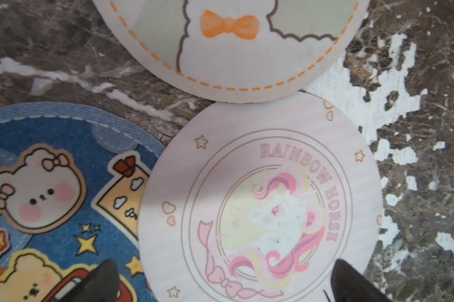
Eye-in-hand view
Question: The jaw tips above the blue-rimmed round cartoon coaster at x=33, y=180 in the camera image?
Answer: no

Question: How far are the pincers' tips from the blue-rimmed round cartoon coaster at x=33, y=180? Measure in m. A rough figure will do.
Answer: 0.12

